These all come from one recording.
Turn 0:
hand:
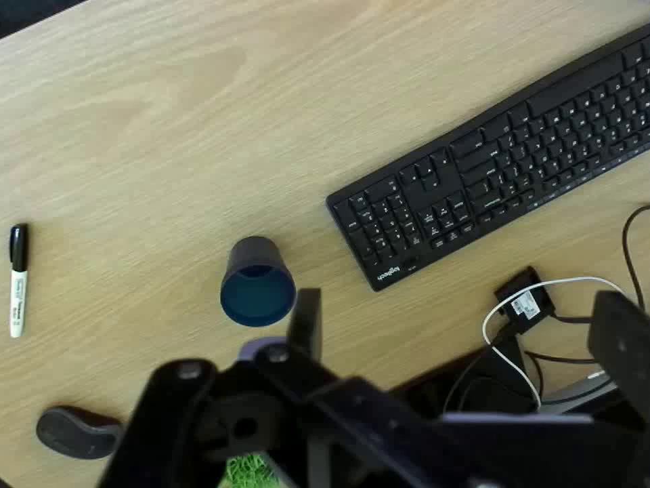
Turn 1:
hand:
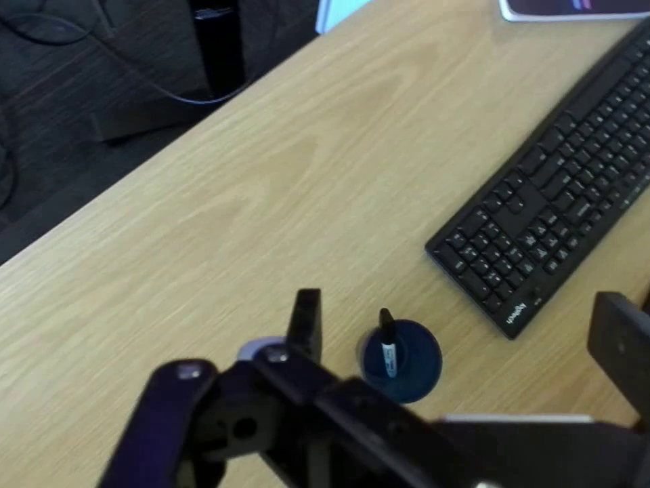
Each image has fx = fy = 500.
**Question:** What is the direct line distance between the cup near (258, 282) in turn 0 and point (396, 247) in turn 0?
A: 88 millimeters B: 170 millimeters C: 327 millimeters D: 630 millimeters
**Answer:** B

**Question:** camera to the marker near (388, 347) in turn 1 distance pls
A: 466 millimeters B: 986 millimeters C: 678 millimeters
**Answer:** A

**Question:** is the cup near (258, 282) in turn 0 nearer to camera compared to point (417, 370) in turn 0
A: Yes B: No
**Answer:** A

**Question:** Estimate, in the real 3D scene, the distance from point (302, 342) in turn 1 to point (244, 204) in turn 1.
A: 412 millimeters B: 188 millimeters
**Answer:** A

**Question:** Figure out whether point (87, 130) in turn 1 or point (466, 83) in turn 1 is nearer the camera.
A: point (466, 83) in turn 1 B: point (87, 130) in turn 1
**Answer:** A

